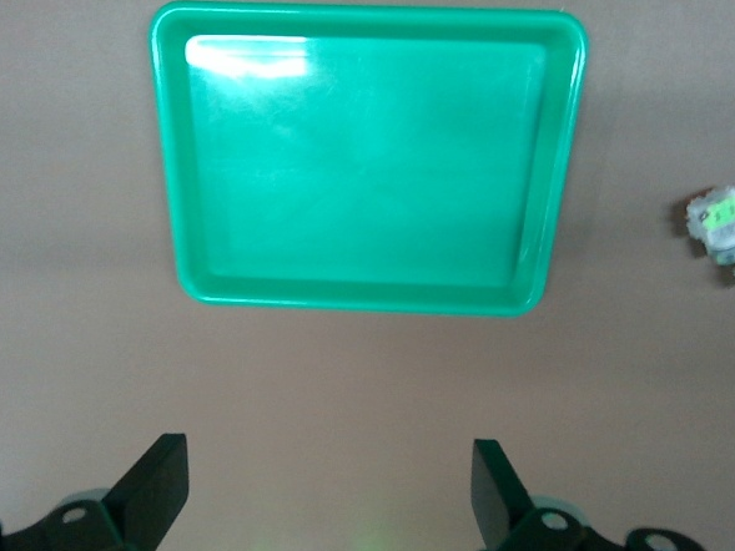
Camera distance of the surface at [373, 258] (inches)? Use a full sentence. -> The z-distance from the camera to the surface at [373, 258] is 18.1in.
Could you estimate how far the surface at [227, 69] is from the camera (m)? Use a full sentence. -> Seen from the camera, the surface at [227, 69] lies at a depth of 0.400m.
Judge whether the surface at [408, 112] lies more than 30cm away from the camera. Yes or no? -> Yes
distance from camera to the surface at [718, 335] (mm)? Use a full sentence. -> The camera sees the surface at [718, 335] at a depth of 488mm.
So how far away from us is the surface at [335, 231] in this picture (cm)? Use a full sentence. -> The surface at [335, 231] sits 45.1cm from the camera.
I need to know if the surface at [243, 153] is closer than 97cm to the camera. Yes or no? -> Yes
